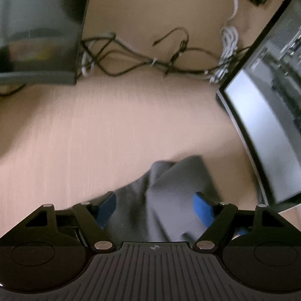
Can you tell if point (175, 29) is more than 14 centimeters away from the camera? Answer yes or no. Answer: Yes.
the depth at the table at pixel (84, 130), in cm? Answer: It's about 26.8 centimeters away.
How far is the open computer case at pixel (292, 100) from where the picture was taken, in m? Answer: It's roughly 0.239 meters from the lens.
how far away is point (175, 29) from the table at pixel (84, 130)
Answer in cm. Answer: Close to 30.5 centimeters.
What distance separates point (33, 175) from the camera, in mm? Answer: Estimated at 203 millimeters.
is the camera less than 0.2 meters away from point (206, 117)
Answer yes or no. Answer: No.
